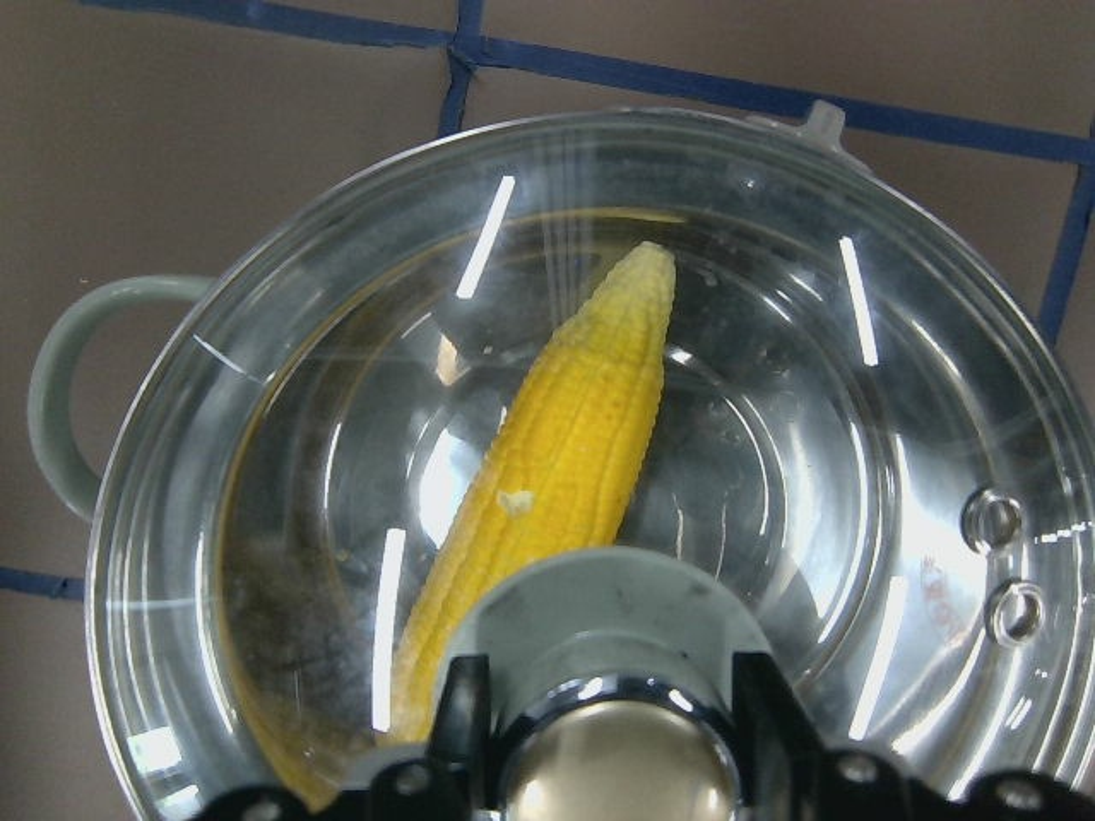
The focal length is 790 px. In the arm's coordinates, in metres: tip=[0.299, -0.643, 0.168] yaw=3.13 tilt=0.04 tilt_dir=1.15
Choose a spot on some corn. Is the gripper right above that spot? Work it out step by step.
Corn: pixel (550, 495)
Where the gripper would land: (611, 702)
Error right in the image ≈ -0.013 m
Error up in the image ≈ 0.026 m
Image right, in the arm's axes = (cos(yaw), sin(yaw)) = (cos(3.13), sin(3.13)) = (-1.000, 0.012)
Image up, in the arm's axes = (-sin(yaw), cos(yaw)) = (-0.012, -1.000)
Move = error right × image right + error up × image up = -0.013 × (-1.000, 0.012) + 0.026 × (-0.012, -1.000) = (0.013, -0.026) m
New position = tip + move = (0.299, -0.643) + (0.013, -0.026) = (0.312, -0.669) m
Length of the move = √(0.013² + (-0.026)²) = 0.029 m
Lined up (within 0.02 m)? 0.029 ≥ 0.02, so no
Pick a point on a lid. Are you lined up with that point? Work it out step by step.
Lid: pixel (854, 445)
Where the gripper would land: (611, 702)
Error right in the image ≈ 0.084 m
Error up in the image ≈ 0.034 m
Image right, in the arm's axes = (cos(yaw), sin(yaw)) = (cos(3.13), sin(3.13)) = (-1.000, 0.012)
Image up, in the arm's axes = (-sin(yaw), cos(yaw)) = (-0.012, -1.000)
Move = error right × image right + error up × image up = 0.084 × (-1.000, 0.012) + 0.034 × (-0.012, -1.000) = (-0.084, -0.033) m
New position = tip + move = (0.299, -0.643) + (-0.084, -0.033) = (0.215, -0.676) m
Length of the move = √((-0.084)² + (-0.033)²) = 0.090 m
Lined up (within 0.02 m)? 0.090 ≥ 0.02, so no
